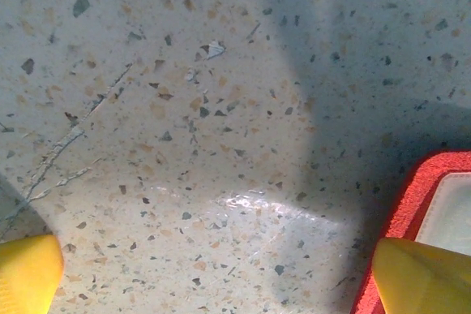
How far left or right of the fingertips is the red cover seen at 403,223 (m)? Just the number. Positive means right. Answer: 0.057
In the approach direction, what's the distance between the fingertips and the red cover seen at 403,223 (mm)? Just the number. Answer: 6
